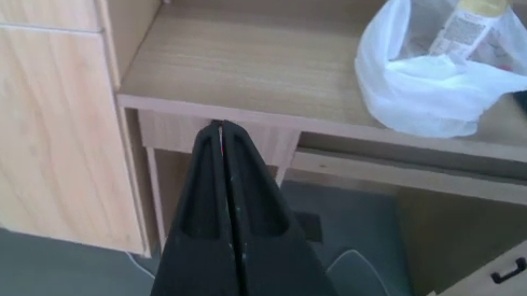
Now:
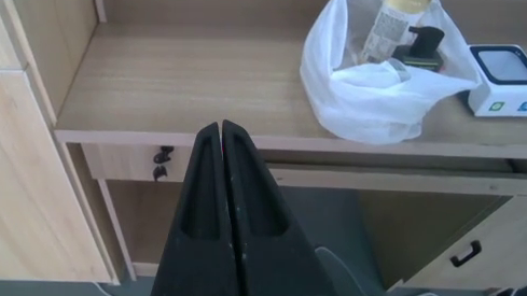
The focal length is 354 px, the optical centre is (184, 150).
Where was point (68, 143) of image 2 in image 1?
[126, 108]
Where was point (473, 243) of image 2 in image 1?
[518, 261]
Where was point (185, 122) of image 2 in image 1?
[239, 99]
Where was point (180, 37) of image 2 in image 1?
[239, 22]
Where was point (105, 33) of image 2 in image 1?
[167, 14]
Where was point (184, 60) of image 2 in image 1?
[241, 44]
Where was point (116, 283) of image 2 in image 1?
[148, 256]
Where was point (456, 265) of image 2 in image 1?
[497, 282]
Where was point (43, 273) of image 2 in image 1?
[82, 236]
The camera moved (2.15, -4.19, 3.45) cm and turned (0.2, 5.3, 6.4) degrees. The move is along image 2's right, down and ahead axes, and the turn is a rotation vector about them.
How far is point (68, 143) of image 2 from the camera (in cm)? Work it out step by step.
In image 1: (126, 108)
Lens distortion: small
Without the rotation = (126, 108) rotated by (-0.2, -5.3, -6.4) degrees = (87, 117)
Shift in y = 117 - 143 = -26 px
Pixels from centre = 117 - 150 = -33 px
Depth = (focal length * move down - pixels from centre * move ahead) / shift = (354 * (-4.19) - (-33) * 3.45) / (-26) = (-1483.26 - (-113.85)) / (-26) = -1369.41 / (-26) = 52.7 cm
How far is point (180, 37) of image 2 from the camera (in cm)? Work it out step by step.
In image 1: (239, 22)
Lens distortion: small
Without the rotation = (239, 22) rotated by (-0.2, -5.3, -6.4) degrees = (192, 21)
Shift in y = 21 - 37 = -16 px
Pixels from centre = 21 - 150 = -129 px
Depth = (focal length * move down - pixels from centre * move ahead) / shift = (354 * (-4.19) - (-129) * 3.45) / (-16) = (-1483.26 - (-445.05)) / (-16) = -1038.21 / (-16) = 64.9 cm
